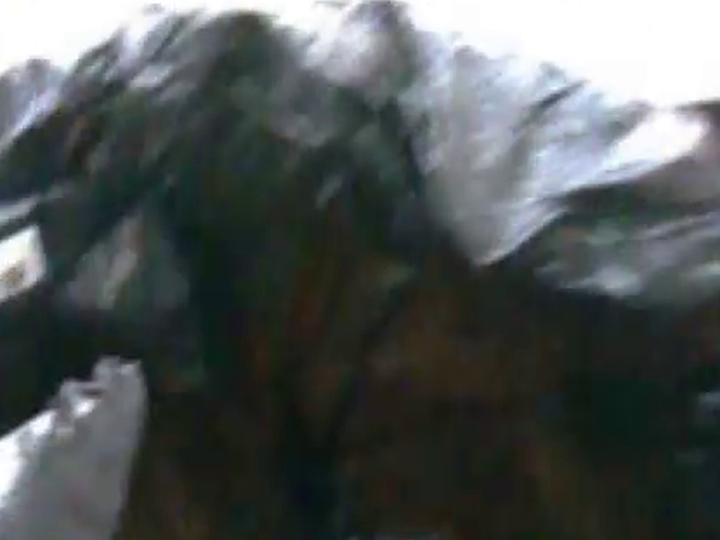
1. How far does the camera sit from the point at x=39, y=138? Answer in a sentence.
The z-distance from the camera to the point at x=39, y=138 is 22.6cm.
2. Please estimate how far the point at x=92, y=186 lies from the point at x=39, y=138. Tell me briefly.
The point at x=92, y=186 and the point at x=39, y=138 are 1.7cm apart.
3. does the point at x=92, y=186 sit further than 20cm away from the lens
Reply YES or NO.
YES
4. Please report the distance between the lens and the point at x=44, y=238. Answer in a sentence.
In this image, the depth of the point at x=44, y=238 is roughly 22.8cm.
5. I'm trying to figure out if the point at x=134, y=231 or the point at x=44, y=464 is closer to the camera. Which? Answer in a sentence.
Of the point at x=134, y=231 and the point at x=44, y=464, the lower depth value goes to the point at x=44, y=464.
